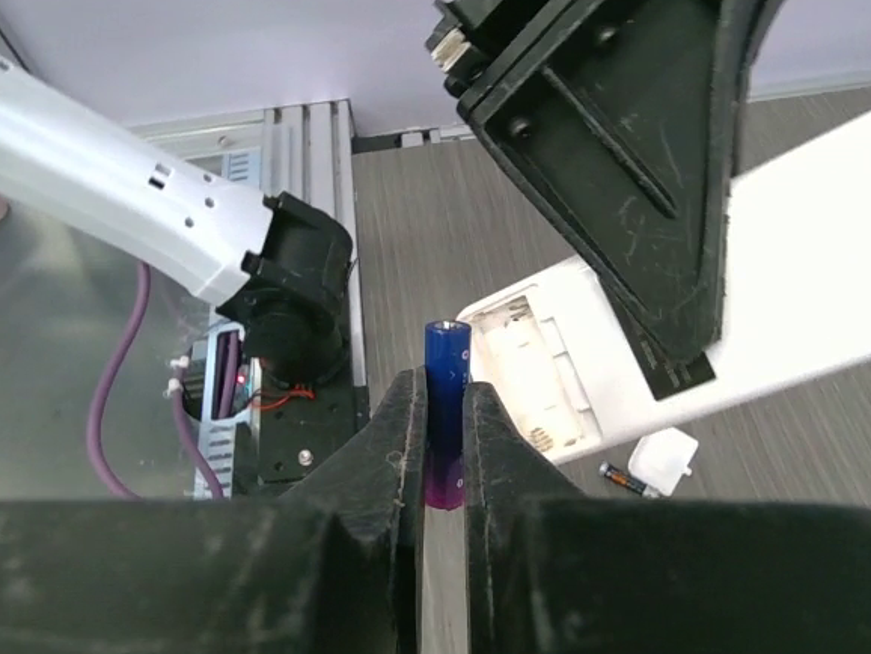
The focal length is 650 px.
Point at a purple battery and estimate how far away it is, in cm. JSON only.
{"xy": [445, 333], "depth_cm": 13.5}
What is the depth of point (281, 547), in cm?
3.3
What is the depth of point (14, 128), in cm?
31.6
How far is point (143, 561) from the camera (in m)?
0.032
